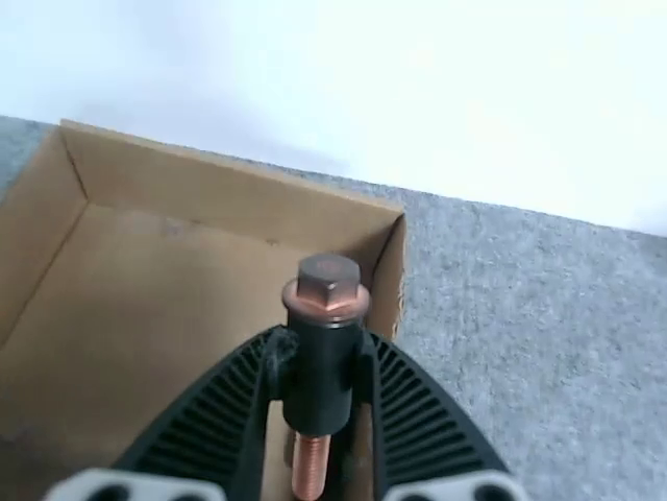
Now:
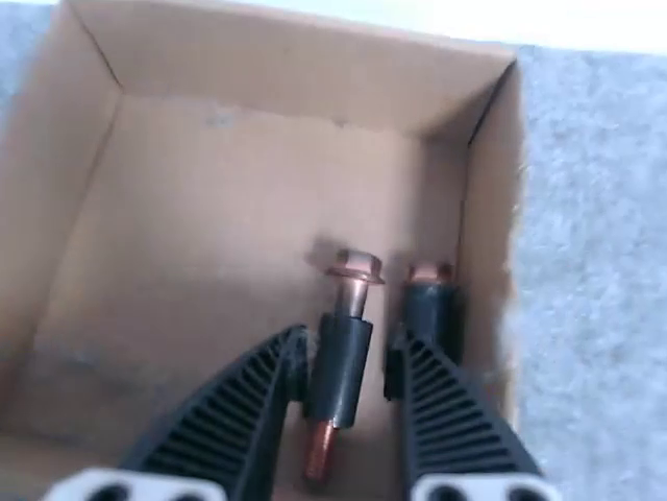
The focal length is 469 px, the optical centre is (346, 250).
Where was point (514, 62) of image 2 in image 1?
[402, 215]
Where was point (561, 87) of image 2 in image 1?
[450, 229]
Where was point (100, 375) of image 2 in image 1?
[28, 452]
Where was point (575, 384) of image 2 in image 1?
hidden
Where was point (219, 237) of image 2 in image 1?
[156, 331]
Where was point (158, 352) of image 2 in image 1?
[85, 433]
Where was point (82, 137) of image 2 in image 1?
[48, 238]
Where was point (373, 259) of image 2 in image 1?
hidden
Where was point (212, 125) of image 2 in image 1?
[163, 235]
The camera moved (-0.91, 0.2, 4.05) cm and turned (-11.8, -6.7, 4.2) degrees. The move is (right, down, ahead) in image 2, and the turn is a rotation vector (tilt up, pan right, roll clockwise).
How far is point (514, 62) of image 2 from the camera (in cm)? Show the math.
In image 1: (402, 215)
Lens distortion: small
Without the rotation = (402, 215) rotated by (11.8, 6.7, -4.2) degrees = (456, 107)
Disparity in x = 456 - 514 = -58 px
Pixels from centre = 456 - 346 = 110 px
Depth = (focal length * move right - pixels from centre * move ahead) / disparity = (469 * (-0.91) - 110 * 4.05) / (-58) = (-426.79 - 445.5) / (-58) = -872.29 / (-58) = 15.0 cm
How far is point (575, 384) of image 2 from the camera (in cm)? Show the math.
In image 1: hidden, so can't triangulate
Depth ~ 17.2 cm
